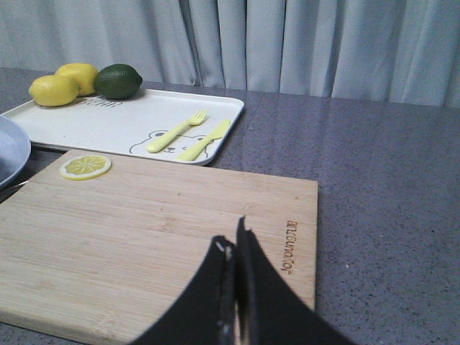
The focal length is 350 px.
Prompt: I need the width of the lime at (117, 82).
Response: That'd be about 87 millimeters.

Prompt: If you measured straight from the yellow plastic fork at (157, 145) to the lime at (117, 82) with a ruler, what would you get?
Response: I'd say 218 millimeters.

